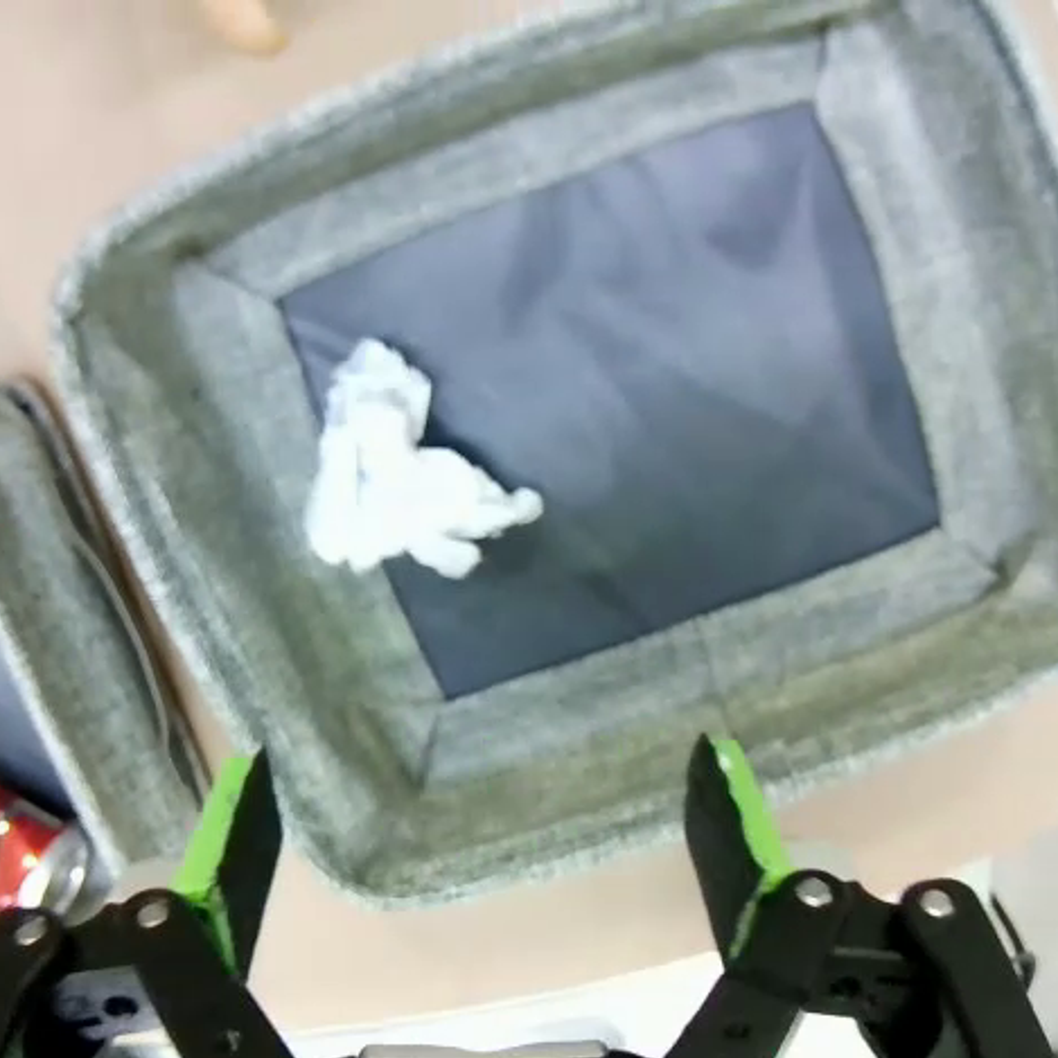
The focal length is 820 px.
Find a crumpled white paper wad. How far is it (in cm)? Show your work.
Pixel: (398, 470)
Edge pixels: (325, 417), (470, 571)
Size in the image = √((470 − 325)² + (571 − 417)²) = 212 px
Real size ≈ 7.3 cm
Depth = focal length × real size ÷ size in the image = 820 × 7.3 ÷ 212 = 28.2 cm
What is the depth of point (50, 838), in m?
0.315
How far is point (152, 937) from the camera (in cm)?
9.2
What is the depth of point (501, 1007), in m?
0.353
